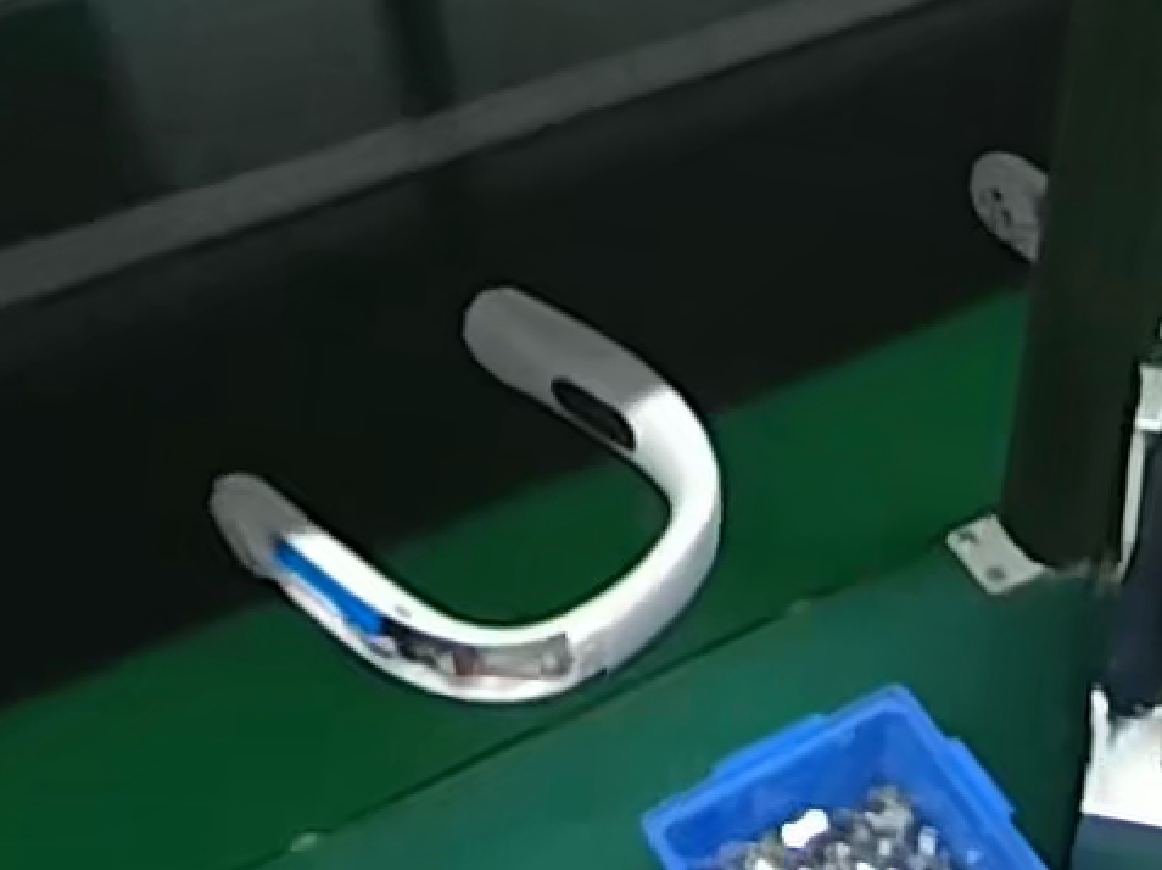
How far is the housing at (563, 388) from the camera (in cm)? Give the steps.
Edges: (329, 635), (674, 387)
True size ≈ 20.4 cm
Size in the image = √((674 − 329)² + (635 − 387)²) = 425 px
Focal length ≈ 1670 px
Depth = focal length × true size / size in the image = 1670 × 20.4 / 425 = 80.2 cm
